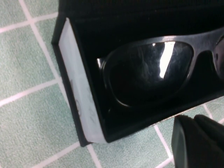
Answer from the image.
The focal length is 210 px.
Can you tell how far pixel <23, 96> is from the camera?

I'd estimate 12.2 centimeters.

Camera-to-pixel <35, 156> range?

I'd estimate 11.7 centimeters.

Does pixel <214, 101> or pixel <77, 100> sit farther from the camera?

It's pixel <214, 101>.

